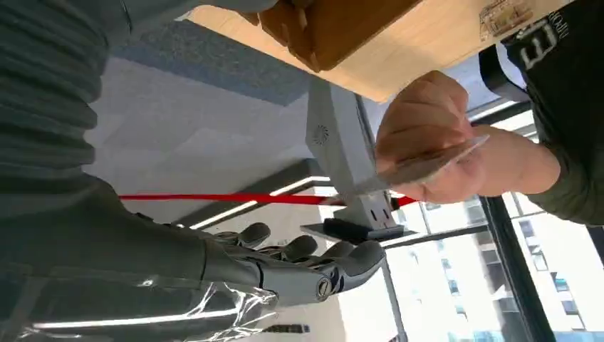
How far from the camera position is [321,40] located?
0.797 ft

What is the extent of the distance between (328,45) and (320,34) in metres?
0.01

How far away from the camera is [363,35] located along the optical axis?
0.703ft

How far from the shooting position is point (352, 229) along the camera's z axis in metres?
1.20

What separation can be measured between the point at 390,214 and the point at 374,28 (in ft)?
3.99

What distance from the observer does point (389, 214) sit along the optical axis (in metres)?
1.34

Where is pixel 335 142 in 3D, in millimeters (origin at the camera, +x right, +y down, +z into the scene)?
(140, -128, 1299)

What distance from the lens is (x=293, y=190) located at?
316.3cm

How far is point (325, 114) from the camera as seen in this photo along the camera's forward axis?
135.0 centimetres

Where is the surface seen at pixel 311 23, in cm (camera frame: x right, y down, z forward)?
(0.7, -12.2, 25.0)

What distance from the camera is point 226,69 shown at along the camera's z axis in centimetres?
156.7

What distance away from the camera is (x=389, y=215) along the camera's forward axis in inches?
52.89

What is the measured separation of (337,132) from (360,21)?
1.09 meters

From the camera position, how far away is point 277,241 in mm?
3180

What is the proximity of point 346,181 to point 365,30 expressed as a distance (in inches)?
41.54

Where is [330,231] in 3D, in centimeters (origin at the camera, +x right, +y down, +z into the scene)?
(11.0, 23.5, 123.3)
